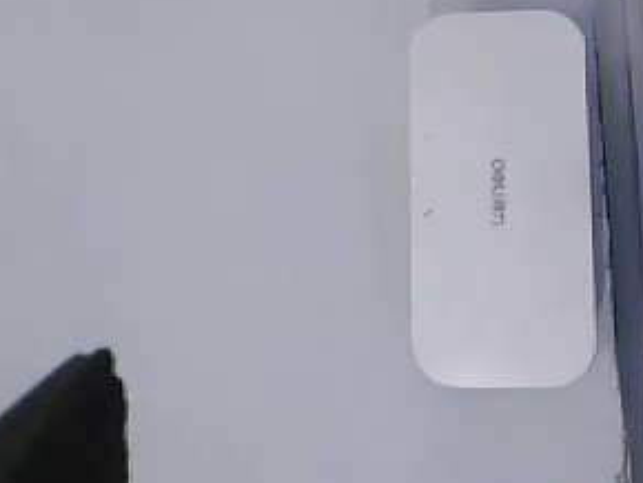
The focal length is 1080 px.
[INFO] deeper object, the eraser at (504,198) vs the point at (143,107): point at (143,107)
[INFO] measured depth of the board at (140,32) (centimeters): 43.3
[INFO] the point at (69,238) depth from viewpoint (centimeters): 43.2
[INFO] the point at (346,107) depth from viewpoint (centimeters): 41.3
[INFO] estimated depth of the point at (621,103) (centimeters): 39.1
